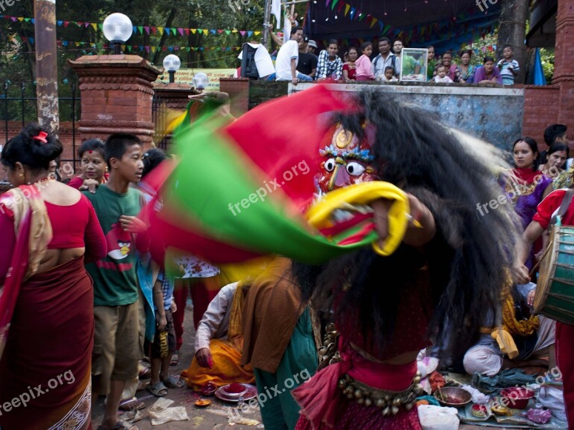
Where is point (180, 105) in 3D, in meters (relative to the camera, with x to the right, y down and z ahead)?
(-1.49, -1.54, 7.78)

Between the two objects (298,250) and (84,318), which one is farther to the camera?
(84,318)

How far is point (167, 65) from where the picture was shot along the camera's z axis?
1072cm

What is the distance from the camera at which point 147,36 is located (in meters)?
19.7

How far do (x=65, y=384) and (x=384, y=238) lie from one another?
2.54 meters

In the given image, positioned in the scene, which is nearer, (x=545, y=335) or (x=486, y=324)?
(x=486, y=324)

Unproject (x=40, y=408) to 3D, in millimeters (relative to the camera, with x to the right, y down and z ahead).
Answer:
(-1404, 1105, 3159)

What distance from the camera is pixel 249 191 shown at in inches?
58.4

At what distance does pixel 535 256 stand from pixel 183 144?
4013 mm

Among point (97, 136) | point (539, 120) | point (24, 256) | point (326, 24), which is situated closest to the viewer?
point (24, 256)

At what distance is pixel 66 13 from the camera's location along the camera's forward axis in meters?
18.9

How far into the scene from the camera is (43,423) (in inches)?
125

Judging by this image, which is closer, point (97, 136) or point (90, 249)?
point (90, 249)

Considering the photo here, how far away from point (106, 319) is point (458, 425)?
113 inches

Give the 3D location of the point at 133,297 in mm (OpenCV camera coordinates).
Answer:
(-1096, 588, 3968)

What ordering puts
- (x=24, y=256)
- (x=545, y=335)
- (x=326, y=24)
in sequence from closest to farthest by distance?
(x=24, y=256)
(x=545, y=335)
(x=326, y=24)

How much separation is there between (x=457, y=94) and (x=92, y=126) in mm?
5282

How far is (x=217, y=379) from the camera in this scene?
505cm

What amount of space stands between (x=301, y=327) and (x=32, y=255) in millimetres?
1493

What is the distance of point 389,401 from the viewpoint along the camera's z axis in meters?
2.07

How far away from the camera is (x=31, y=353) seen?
3.11 meters

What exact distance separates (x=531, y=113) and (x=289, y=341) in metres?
6.94

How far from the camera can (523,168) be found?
18.1 ft
